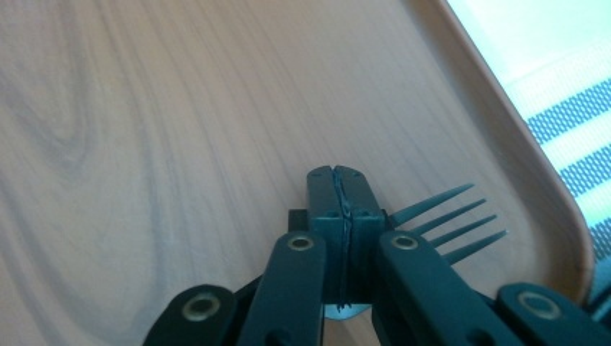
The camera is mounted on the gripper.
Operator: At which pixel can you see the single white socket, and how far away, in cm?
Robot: This photo doesn't show any single white socket.
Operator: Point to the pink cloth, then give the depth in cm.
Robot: I don't see the pink cloth anywhere in the frame.
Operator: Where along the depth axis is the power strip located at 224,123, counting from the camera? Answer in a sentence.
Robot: I can't see the power strip here.
